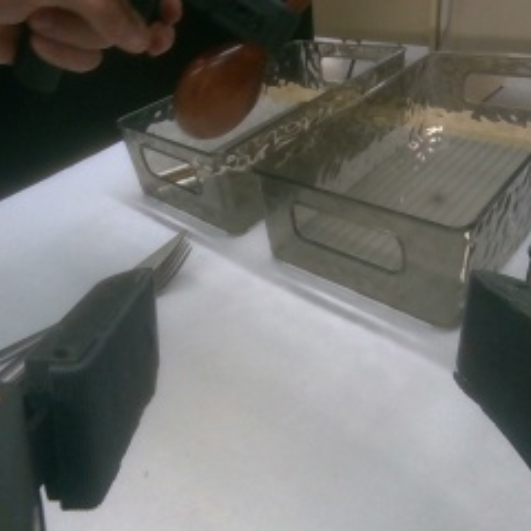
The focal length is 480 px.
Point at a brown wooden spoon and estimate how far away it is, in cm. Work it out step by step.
Position in the image: (217, 89)
Opposite edges: (201, 138), (233, 44)
Apparent size = sqrt((233 - 201)^2 + (138 - 44)^2) = 99 px
True size ≈ 5.5 cm
Depth = focal length * true size / apparent size = 480 * 5.5 / 99 = 26.7 cm
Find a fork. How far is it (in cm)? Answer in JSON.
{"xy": [167, 259], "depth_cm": 38.3}
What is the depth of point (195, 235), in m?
0.41
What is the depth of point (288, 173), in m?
0.36
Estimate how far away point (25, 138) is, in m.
0.66
